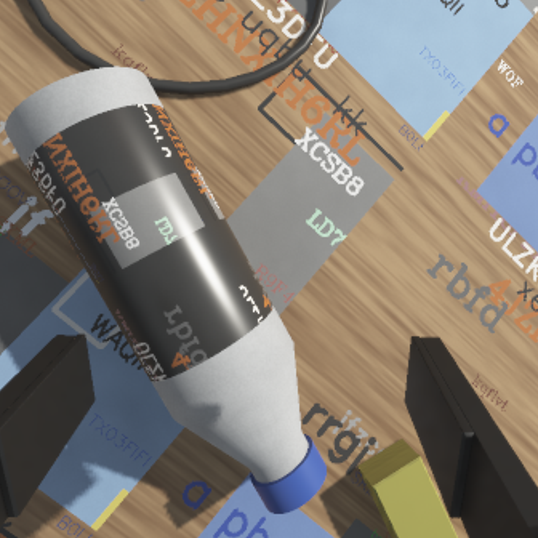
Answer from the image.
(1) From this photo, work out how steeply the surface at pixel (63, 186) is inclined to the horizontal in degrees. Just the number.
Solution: 36
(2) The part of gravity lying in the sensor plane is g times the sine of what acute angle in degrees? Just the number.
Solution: 9
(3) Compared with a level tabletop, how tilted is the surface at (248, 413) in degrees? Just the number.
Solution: 23
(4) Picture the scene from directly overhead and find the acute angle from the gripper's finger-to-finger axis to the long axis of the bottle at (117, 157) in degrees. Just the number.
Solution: 61
